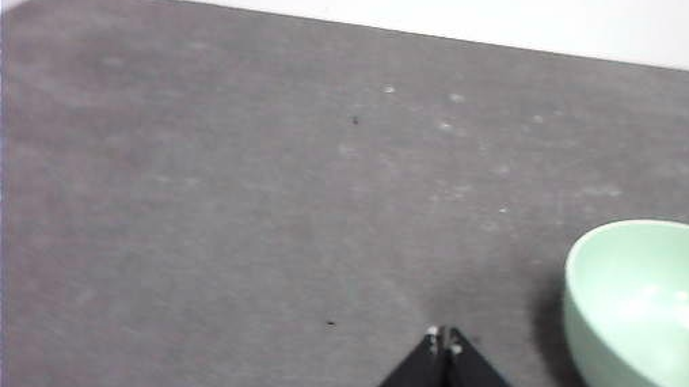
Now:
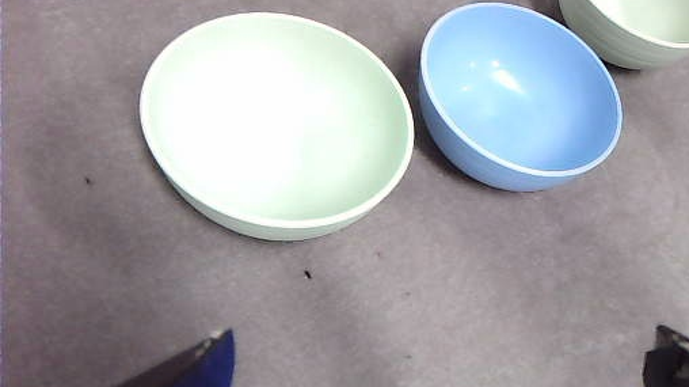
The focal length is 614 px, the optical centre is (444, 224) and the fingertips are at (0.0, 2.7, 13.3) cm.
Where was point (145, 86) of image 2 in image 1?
[571, 257]
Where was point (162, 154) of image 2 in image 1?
[591, 315]
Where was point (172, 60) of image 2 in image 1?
[598, 245]
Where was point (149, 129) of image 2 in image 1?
[578, 293]
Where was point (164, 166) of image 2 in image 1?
[595, 325]
